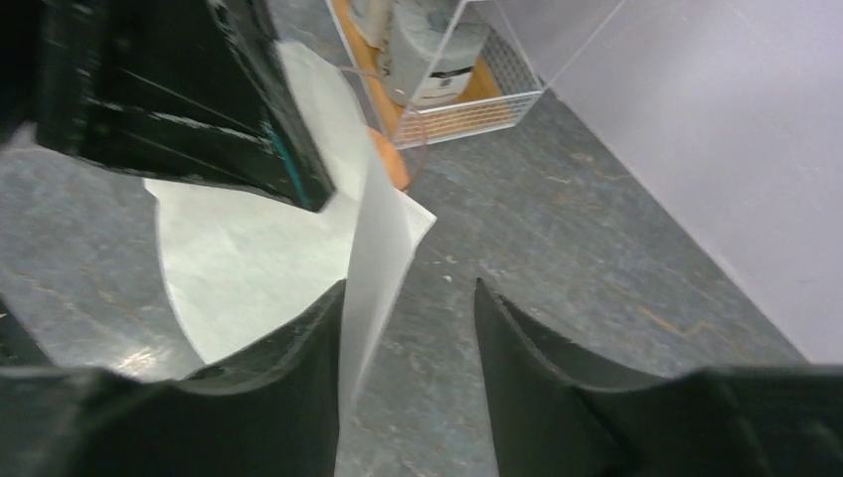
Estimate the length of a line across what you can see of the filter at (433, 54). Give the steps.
True span: about 10.8 cm
Opposite edges: (386, 41), (474, 65)
Span in pixels = sqrt((474 - 386)^2 + (65 - 41)^2) = 91 px
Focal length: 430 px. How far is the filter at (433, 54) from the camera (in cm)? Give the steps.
Depth = focal length * true span / span in pixels = 430 * 10.8 / 91 = 51.0 cm
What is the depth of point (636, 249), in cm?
61.7
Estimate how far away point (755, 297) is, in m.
0.639
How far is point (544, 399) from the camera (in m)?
0.069
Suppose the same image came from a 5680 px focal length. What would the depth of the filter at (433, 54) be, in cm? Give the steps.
Depth = focal length * true span / span in pixels = 5680 * 10.8 / 91 = 674.1 cm
